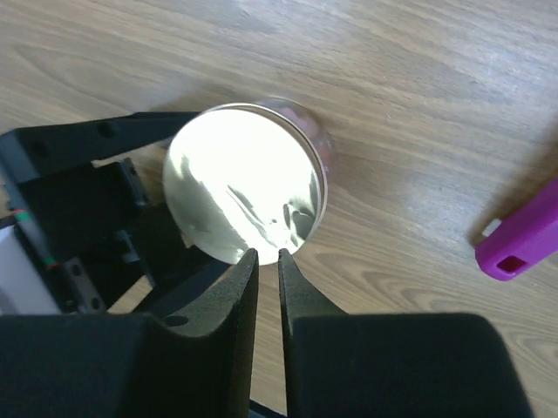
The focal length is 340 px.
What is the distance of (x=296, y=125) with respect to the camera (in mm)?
159

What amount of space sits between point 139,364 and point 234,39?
0.207 meters

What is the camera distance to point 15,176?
14.5 centimetres

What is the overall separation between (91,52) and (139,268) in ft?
0.494

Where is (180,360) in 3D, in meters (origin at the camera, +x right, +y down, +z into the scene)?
(-0.013, 0.020, 0.045)

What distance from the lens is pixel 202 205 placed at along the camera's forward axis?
174 millimetres

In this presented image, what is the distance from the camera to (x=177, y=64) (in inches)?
8.60

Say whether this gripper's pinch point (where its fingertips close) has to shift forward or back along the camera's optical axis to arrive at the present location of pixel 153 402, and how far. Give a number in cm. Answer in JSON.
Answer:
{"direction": "back", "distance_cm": 11.2}

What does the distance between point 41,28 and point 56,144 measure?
0.141 meters

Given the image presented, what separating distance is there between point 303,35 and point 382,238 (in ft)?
0.445

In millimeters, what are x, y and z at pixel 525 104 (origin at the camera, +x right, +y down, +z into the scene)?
(129, -56, 179)

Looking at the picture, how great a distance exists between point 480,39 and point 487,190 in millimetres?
83

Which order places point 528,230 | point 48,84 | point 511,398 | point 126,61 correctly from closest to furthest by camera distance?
point 511,398
point 528,230
point 126,61
point 48,84

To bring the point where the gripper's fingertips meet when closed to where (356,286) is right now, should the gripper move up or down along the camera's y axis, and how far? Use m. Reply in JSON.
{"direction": "down", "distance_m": 0.036}

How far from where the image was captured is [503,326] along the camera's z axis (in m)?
0.233

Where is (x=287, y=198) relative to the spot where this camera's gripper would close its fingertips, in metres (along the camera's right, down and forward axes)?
(0.009, -0.026, 0.012)

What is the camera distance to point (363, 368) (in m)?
0.031

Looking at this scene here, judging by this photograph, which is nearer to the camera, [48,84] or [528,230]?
[528,230]

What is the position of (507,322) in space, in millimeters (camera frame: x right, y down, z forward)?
(155, 77, 231)

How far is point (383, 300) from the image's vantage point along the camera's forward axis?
25.0 cm

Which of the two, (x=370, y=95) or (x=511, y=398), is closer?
(x=511, y=398)

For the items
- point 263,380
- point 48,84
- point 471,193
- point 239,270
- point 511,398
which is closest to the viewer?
point 511,398

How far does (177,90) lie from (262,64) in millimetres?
62

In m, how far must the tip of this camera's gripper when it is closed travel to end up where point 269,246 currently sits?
0.024

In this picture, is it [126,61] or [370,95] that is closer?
[370,95]

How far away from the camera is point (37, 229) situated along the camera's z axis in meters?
0.150

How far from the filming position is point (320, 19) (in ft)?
0.615
